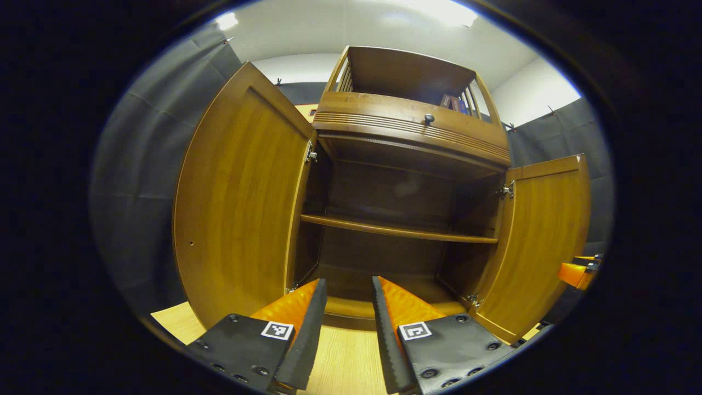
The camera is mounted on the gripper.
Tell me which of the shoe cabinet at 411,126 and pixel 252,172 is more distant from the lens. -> shoe cabinet at 411,126
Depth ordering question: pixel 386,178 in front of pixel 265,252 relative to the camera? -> no
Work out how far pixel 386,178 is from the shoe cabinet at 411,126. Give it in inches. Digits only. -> 13.2
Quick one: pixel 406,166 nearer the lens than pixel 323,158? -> no
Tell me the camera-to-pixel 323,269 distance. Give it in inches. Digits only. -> 27.2
